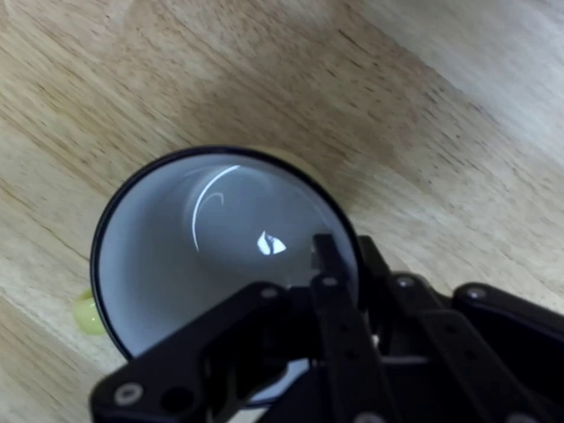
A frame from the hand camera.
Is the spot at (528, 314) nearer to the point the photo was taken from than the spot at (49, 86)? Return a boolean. true
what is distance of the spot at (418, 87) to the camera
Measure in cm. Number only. 22.5
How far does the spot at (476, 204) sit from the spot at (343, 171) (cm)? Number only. 7.2
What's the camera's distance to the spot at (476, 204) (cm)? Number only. 23.3
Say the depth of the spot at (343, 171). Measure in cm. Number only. 23.5
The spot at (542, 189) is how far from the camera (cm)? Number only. 22.9
